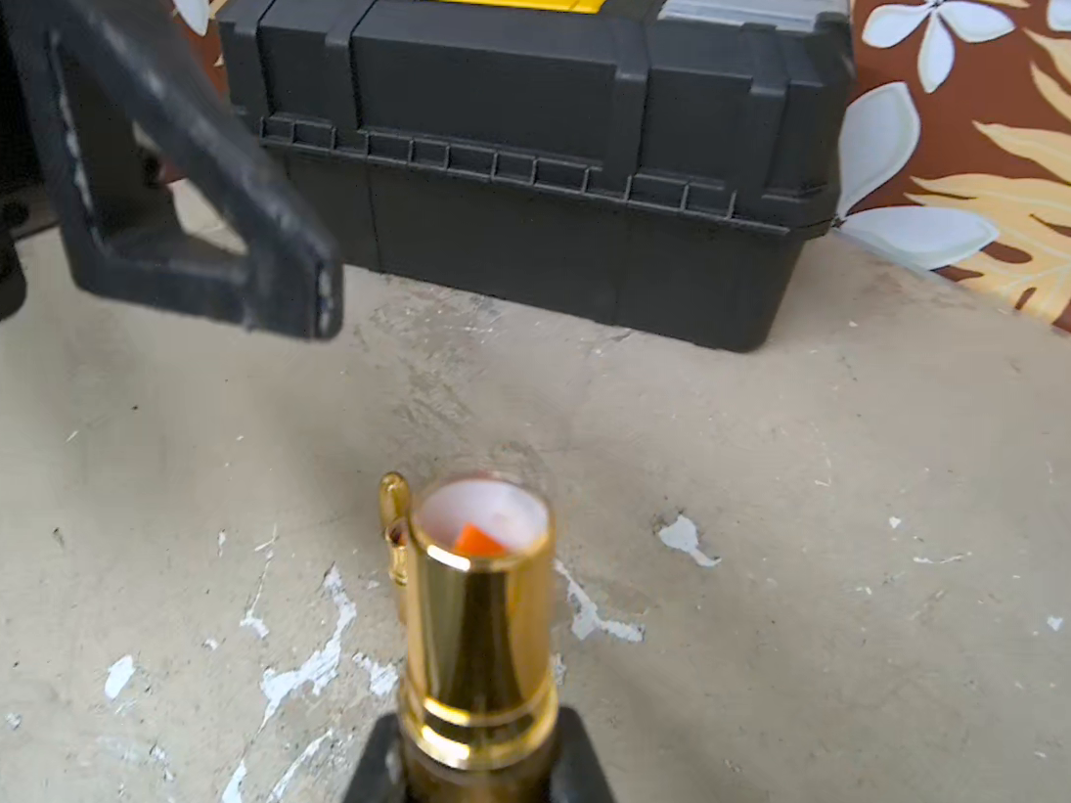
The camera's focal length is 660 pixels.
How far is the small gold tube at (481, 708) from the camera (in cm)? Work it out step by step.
Physical size ≈ 1.9 cm
Edge pixels: (399, 714), (557, 703)
Size in pixels = √((557 - 399)² + (714 - 703)²) = 158 px
Depth = focal length × physical size / size in pixels = 660 × 1.9 / 158 = 7.9 cm
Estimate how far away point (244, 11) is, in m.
0.432
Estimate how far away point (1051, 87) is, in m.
0.440
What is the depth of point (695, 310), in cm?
42.9
